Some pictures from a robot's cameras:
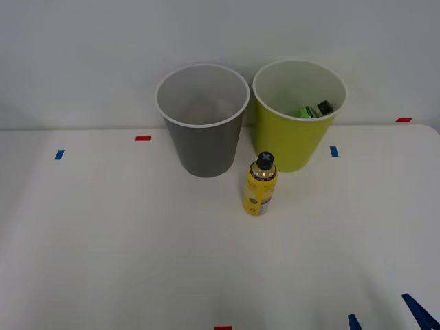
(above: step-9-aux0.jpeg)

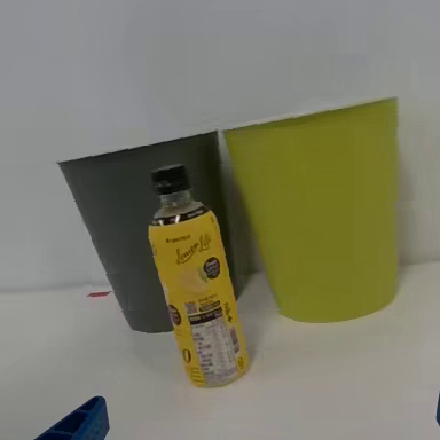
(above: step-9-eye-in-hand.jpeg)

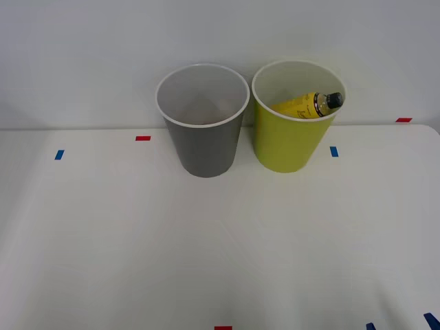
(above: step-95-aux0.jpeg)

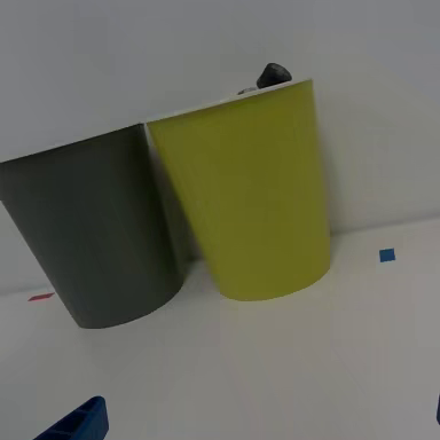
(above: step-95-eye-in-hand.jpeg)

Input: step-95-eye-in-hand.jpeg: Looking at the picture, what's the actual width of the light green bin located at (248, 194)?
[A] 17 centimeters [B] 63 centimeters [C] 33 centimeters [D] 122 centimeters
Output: A
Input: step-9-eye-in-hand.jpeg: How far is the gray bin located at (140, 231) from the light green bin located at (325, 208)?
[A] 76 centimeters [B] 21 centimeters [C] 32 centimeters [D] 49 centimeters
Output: B
